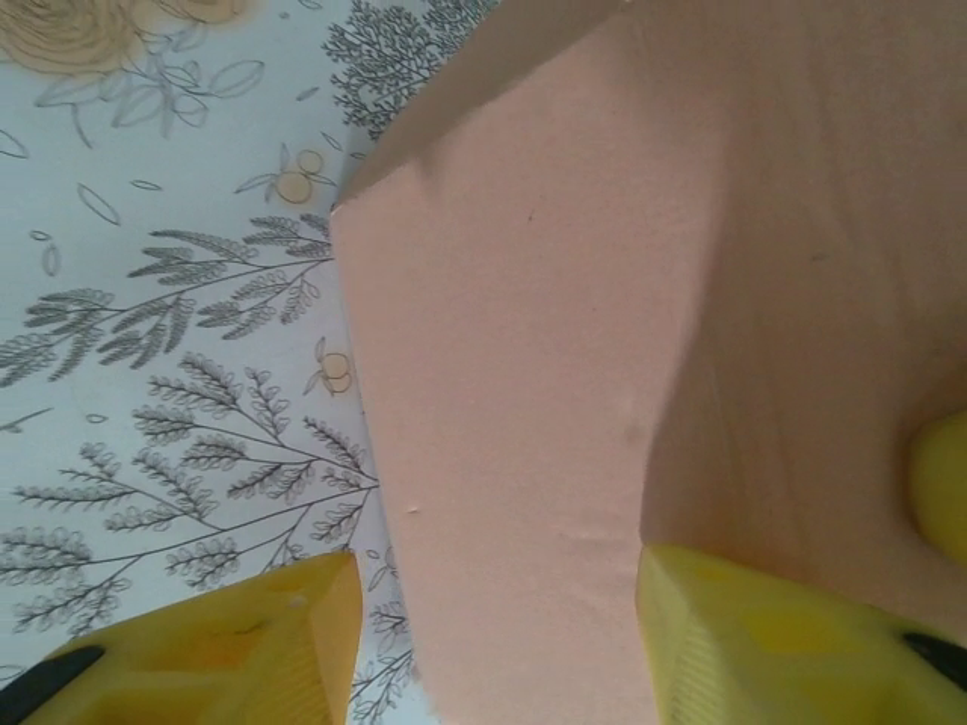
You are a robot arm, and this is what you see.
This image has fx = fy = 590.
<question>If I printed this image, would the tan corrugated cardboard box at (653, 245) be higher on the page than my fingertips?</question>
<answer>yes</answer>
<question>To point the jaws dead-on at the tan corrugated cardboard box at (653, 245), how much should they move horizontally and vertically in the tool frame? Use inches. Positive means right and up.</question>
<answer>(0.9, 2.0)</answer>
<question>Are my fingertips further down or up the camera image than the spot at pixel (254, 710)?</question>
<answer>up</answer>
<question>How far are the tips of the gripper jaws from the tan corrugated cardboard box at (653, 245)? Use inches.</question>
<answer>2.2</answer>
